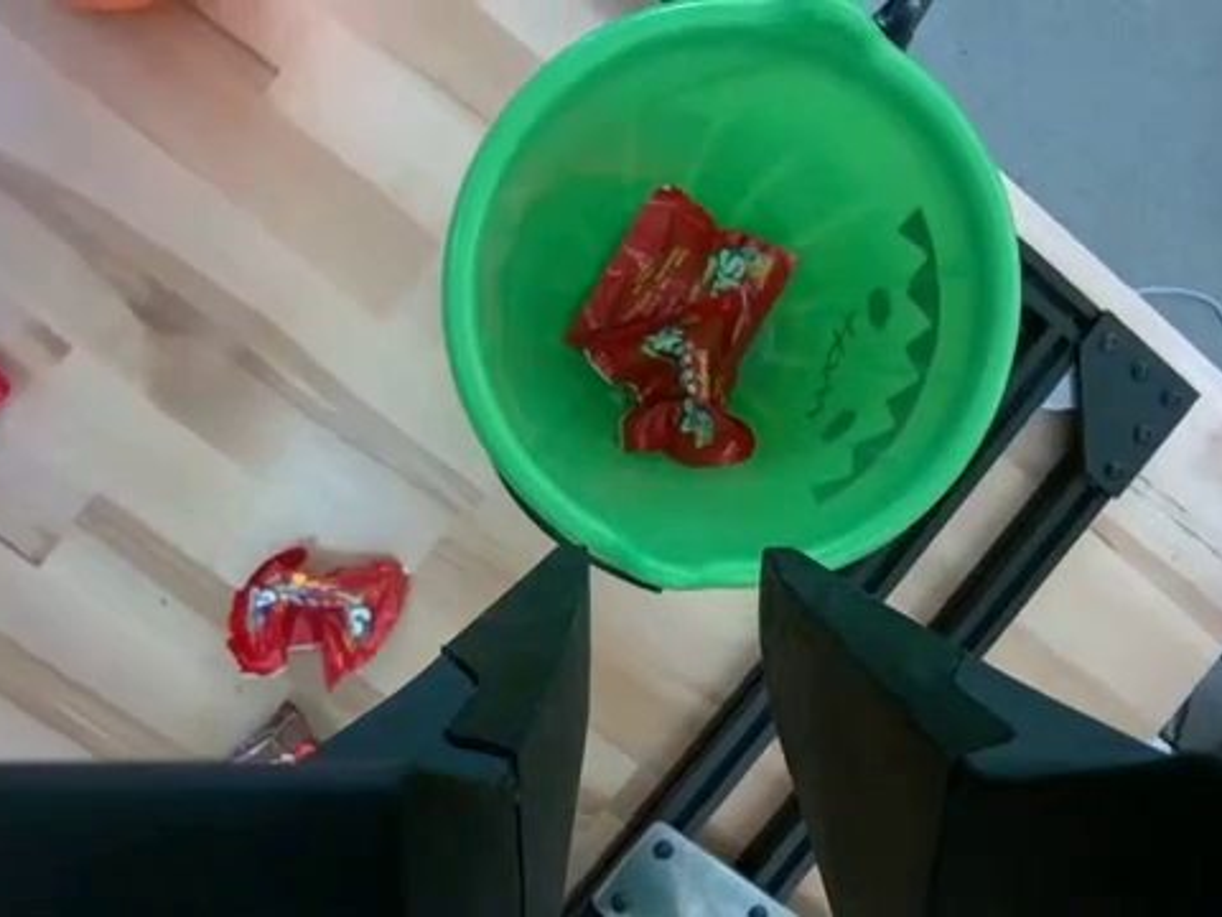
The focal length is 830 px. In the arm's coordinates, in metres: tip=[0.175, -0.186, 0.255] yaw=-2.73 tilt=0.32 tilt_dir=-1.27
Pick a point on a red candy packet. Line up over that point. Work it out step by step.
Red candy packet: pixel (301, 610)
Spot straight below the gripper: (627, 479)
Gap right in the image ≈ -0.134 m
Gap up in the image ≈ -0.058 m
Image right, in the arm's axes = (cos(yaw), sin(yaw)) = (cos(-2.73), sin(-2.73)) = (-0.916, -0.400)
Image up, in the arm's axes = (-sin(yaw), cos(yaw)) = (0.400, -0.916)
Move = gap right · image right + gap up · image up = -0.134 · (-0.916, -0.400) + (-0.058) · (0.400, -0.916) = (0.100, 0.107) m
New position = tip + move = (0.175, -0.186) + (0.100, 0.107) = (0.275, -0.079) m
Distance to move = √(0.100² + 0.107²) = 0.146 m
Lined up to begin with (within 0.02 m)? 0.146 ≥ 0.02, so no
